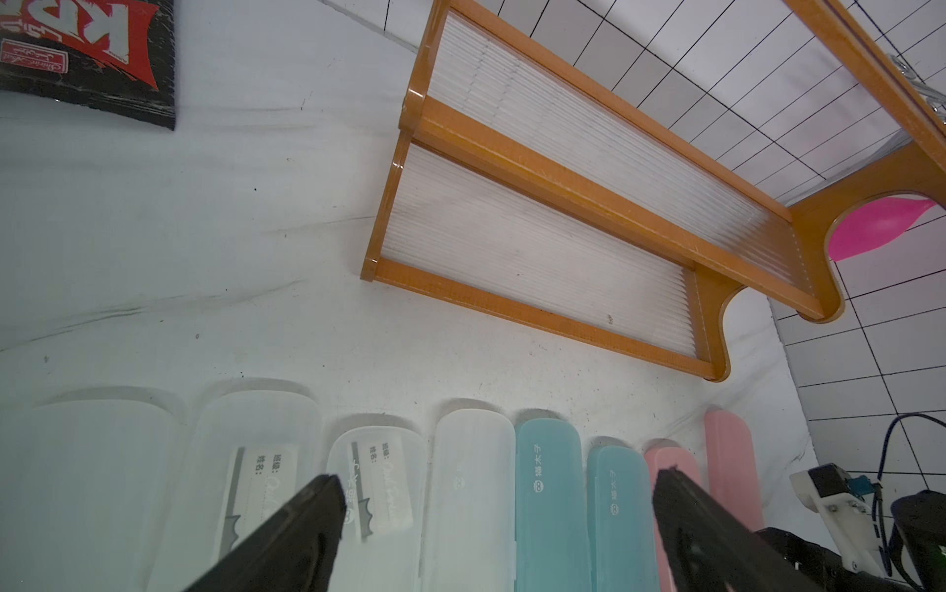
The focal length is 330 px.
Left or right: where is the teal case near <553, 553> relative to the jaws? Right
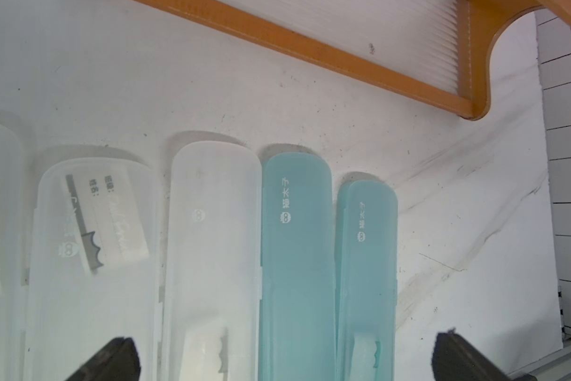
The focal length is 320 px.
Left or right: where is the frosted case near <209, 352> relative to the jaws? Left
